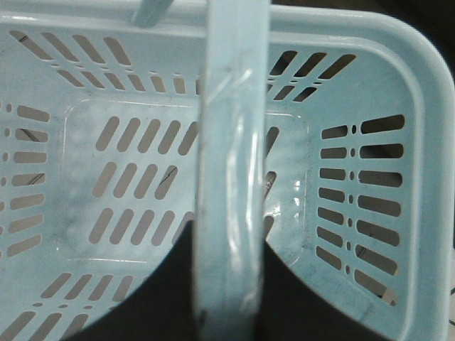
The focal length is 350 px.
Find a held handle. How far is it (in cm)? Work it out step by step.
Pixel: (232, 178)
Edge pixels: (198, 169), (264, 171)
Apparent size = √((264 − 198)² + (171 − 169)²) = 66 px
Real size ≈ 1.5 cm
Depth = focal length × real size / apparent size = 350 × 1.5 / 66 = 8.0 cm
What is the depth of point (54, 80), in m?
0.260
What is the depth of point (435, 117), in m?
0.166
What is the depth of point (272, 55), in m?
0.192
